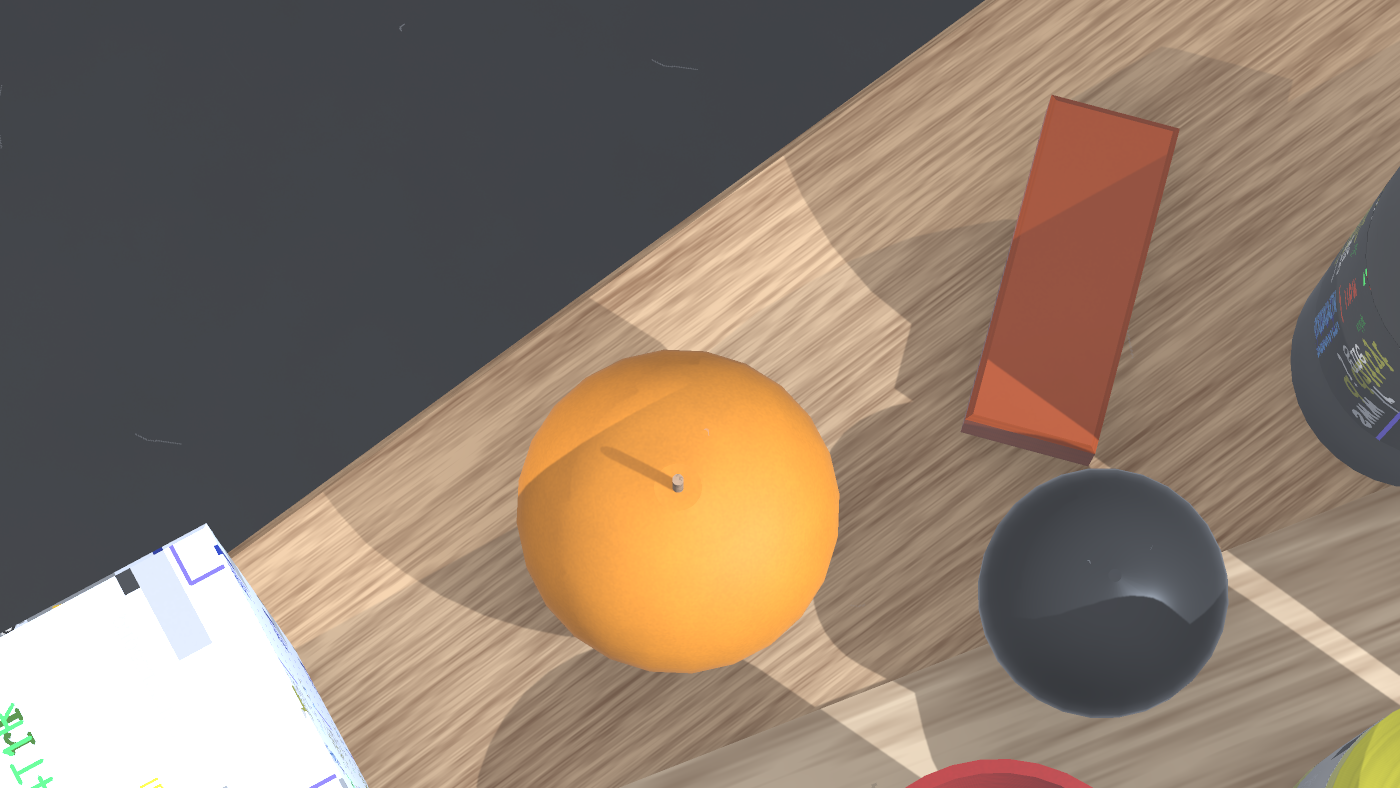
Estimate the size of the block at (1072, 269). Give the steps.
Real size: about 8.2 cm
Edges: (1025, 449), (1115, 112)
Size in the image = sqrt((1115 - 1025)^2 + (449 - 112)^2) = 349 px
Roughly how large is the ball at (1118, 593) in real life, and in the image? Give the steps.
Real size: about 5.6 cm
Edges: (978, 593), (1227, 593)
Size in the image = 1227 - 978 = 249 px
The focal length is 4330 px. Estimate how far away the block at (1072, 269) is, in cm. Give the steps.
Depth = focal length * real size / size in the image = 4330 * 8.2 / 349 = 101.7 cm
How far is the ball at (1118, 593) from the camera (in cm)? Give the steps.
Depth = focal length * real size / size in the image = 4330 * 5.6 / 249 = 97.4 cm
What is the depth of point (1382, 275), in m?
0.895
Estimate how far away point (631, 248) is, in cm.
181.8
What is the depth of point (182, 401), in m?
1.805
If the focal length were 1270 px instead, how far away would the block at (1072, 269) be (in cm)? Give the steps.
Depth = focal length * real size / size in the image = 1270 * 8.2 / 349 = 29.8 cm
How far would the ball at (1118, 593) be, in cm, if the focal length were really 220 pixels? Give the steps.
Depth = focal length * real size / size in the image = 220 * 5.6 / 249 = 4.9 cm
